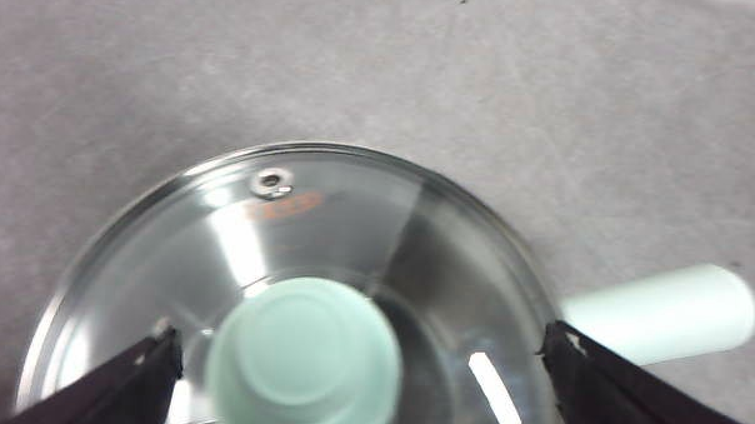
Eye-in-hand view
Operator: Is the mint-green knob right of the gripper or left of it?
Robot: Left.
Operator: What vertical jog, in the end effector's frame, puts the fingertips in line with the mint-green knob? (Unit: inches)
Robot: Down: 0.3 inches.
